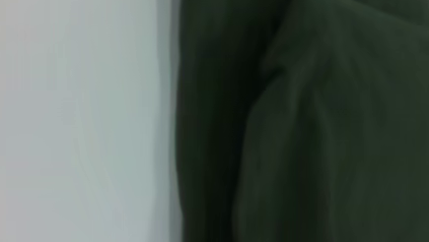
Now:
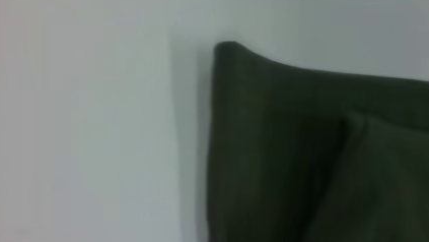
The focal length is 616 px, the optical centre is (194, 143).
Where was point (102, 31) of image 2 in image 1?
out of view
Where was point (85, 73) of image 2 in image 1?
out of view
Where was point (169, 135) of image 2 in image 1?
out of view
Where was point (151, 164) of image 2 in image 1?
out of view
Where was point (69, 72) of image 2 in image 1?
out of view
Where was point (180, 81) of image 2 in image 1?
out of view
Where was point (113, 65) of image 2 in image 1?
out of view
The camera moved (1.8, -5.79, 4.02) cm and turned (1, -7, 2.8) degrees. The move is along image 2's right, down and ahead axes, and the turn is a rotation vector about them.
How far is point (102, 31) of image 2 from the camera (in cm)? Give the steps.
In image 1: out of view, so can't triangulate
Depth ≈ 20.7 cm
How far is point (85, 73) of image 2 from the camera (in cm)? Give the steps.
In image 1: out of view, so can't triangulate
Depth ≈ 20.0 cm
